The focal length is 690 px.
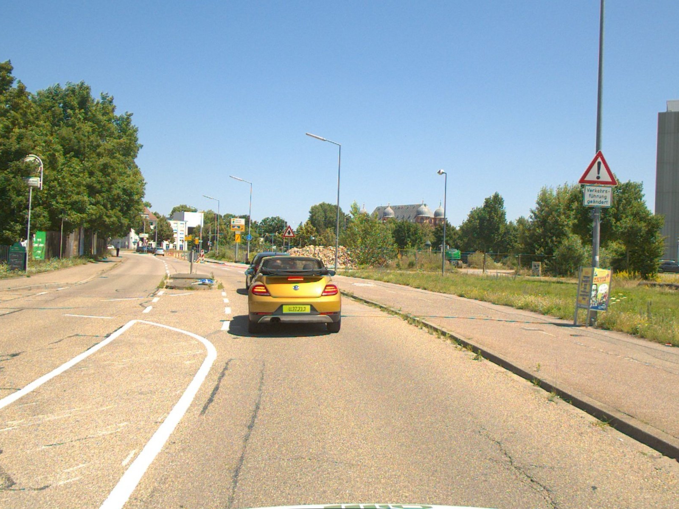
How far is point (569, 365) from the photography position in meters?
9.29

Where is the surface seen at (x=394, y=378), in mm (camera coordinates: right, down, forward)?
(694, 1495, 8702)

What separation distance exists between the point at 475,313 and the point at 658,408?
11.1 metres

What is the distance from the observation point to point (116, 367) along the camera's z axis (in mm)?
9227

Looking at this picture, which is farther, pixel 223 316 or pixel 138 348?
pixel 223 316

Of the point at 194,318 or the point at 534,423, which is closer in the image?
the point at 534,423

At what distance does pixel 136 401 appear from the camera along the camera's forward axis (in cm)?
719

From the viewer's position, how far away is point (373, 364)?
9630 millimetres

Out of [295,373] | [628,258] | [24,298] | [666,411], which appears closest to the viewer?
[666,411]

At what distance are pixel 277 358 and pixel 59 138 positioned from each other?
141ft

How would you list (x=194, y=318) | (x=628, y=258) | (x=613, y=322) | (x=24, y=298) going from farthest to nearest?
(x=628, y=258)
(x=24, y=298)
(x=194, y=318)
(x=613, y=322)

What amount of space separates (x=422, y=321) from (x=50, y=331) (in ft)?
25.1

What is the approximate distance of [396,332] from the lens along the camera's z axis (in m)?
13.6

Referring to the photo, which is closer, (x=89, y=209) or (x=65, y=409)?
(x=65, y=409)

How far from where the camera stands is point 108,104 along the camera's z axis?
5696 centimetres

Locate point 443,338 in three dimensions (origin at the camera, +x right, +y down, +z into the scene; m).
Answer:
(1.94, 1.49, 12.79)

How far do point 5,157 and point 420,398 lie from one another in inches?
1152

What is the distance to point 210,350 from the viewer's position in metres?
10.9

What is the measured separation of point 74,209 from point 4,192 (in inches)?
446

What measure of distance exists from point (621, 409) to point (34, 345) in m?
8.88

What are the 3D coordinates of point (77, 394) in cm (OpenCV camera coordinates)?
(-284, 145, 746)

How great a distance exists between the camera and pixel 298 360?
10011mm

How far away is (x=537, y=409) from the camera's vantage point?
22.6 feet
